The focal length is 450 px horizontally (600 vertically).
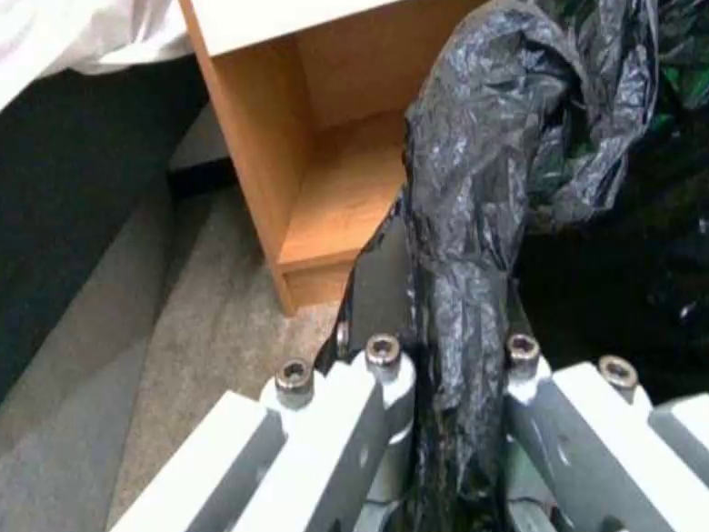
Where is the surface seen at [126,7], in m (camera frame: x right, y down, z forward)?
(-0.223, -0.190, 0.441)

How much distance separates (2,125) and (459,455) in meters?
0.38

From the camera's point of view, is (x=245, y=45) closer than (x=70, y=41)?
No

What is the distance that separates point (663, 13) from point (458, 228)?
11.2 centimetres

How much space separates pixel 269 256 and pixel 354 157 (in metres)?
0.20

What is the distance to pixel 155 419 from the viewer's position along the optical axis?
0.56 meters

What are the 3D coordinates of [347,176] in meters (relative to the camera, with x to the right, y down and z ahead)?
(-0.010, -0.101, 0.669)

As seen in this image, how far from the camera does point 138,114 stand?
494 millimetres

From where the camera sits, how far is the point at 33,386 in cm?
39.7

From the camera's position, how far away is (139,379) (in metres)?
0.60

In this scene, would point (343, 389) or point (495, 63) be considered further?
point (495, 63)

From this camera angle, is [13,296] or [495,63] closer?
[495,63]

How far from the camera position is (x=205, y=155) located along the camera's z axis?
0.91 meters

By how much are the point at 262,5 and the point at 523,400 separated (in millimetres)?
412

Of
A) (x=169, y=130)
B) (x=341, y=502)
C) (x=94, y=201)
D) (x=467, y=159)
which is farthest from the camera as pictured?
(x=169, y=130)

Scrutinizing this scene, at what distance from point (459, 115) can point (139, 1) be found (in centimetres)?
47.1

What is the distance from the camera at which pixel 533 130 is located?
0.385 ft

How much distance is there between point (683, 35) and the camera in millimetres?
151

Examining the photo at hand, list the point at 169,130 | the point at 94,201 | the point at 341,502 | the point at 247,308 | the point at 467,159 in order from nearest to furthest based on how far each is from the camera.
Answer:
the point at 341,502 < the point at 467,159 < the point at 94,201 < the point at 169,130 < the point at 247,308

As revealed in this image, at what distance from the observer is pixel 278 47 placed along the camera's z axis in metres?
0.65

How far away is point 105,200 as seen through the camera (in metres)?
0.45

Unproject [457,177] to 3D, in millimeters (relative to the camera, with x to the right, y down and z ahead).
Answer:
(26, -17, 109)
